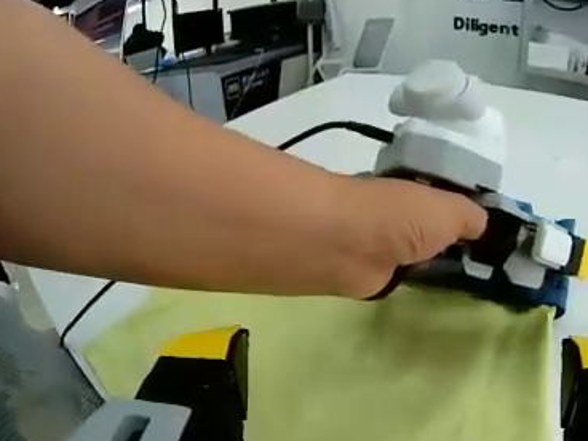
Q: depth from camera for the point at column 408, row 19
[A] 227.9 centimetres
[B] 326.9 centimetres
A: A
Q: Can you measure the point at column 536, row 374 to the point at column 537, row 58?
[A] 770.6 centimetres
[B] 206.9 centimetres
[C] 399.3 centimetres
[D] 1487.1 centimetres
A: B
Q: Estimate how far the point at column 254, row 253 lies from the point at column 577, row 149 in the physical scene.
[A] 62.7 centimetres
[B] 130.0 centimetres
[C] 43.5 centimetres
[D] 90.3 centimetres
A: A
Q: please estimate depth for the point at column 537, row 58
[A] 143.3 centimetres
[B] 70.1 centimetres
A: A
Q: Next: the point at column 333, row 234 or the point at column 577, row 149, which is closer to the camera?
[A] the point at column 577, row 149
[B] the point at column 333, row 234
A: B
